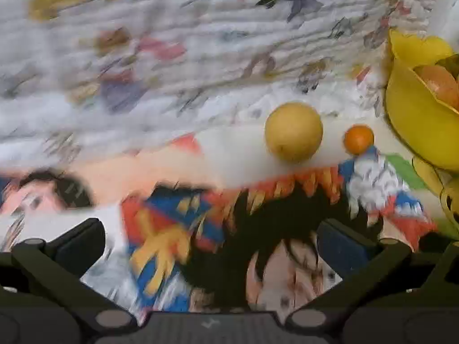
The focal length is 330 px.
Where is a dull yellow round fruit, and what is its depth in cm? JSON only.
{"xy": [294, 128], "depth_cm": 29.4}
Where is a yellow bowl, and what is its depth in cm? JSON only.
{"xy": [434, 130], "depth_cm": 30.5}
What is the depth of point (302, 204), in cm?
28.3
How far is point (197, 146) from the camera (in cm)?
31.7
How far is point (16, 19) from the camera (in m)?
0.185
